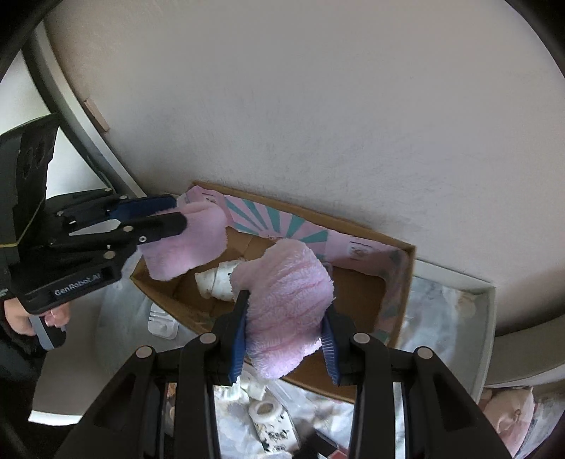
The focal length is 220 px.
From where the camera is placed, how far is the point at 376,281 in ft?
0.91

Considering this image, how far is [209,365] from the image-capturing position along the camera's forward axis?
0.07 metres

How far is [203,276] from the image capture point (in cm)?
28.6

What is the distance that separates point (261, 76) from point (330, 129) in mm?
72

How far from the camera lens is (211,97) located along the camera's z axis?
17.3cm

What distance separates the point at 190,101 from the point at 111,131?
0.23 metres

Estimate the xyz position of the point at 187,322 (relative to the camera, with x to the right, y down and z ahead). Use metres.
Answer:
(-0.097, 0.089, 0.199)

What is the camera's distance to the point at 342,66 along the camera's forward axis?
111 millimetres

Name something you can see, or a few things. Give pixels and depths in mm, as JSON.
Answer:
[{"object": "white tape roll", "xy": [265, 413], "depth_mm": 198}]

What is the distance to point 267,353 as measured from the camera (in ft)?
0.31

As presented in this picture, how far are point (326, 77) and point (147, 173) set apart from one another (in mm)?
369

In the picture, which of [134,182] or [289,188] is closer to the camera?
[289,188]

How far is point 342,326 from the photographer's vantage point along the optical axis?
0.09 m

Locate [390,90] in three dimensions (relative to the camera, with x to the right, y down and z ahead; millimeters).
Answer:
(75, -100, 111)

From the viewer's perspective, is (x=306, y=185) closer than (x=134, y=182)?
Yes

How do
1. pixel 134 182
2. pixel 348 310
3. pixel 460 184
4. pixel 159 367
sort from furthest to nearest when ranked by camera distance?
1. pixel 134 182
2. pixel 348 310
3. pixel 460 184
4. pixel 159 367

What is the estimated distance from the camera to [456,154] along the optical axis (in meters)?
0.12

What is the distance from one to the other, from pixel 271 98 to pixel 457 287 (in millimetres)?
353
